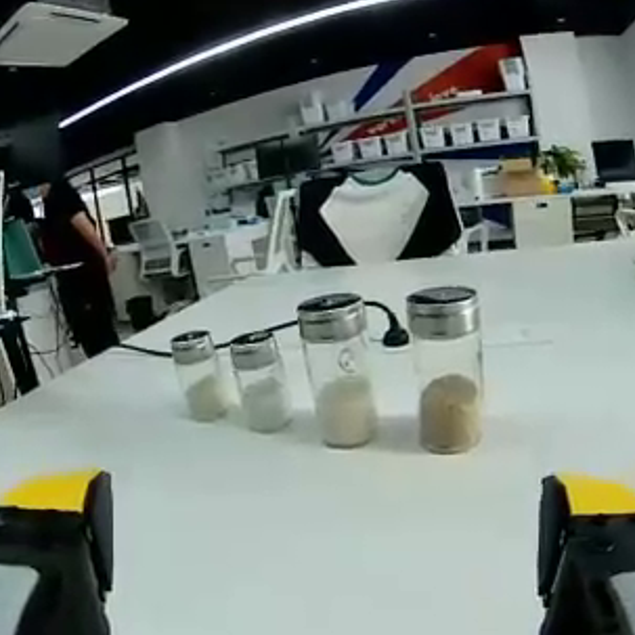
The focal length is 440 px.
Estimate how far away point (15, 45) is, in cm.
227.4
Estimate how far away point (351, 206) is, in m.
1.289
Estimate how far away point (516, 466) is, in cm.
28.2
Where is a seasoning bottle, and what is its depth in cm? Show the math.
Location: (334, 323)
Opposite edges: (309, 376), (367, 366)
Size in the image = sqrt((367 - 309)^2 + (376 - 366)^2) = 59 px
Real size ≈ 4.7 cm
Depth = focal length * real size / size in the image = 440 * 4.7 / 59 = 35.1 cm
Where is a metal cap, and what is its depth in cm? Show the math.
Location: (441, 313)
Opposite edges: (407, 313), (478, 313)
Size in the image = 478 - 407 = 71 px
Real size ≈ 5.1 cm
Depth = focal length * real size / size in the image = 440 * 5.1 / 71 = 31.6 cm
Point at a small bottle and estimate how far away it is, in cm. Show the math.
Location: (258, 367)
Opposite edges: (251, 334), (272, 431)
Size in the image = sqrt((272 - 251)^2 + (431 - 334)^2) = 99 px
Real size ≈ 9.4 cm
Depth = focal length * real size / size in the image = 440 * 9.4 / 99 = 41.8 cm
